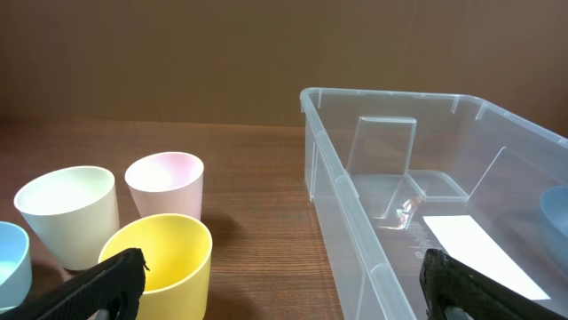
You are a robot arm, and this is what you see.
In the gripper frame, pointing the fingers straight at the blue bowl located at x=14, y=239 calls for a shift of 252 mm to the left and 111 mm down.
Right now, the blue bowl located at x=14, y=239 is 307 mm from the gripper tips.
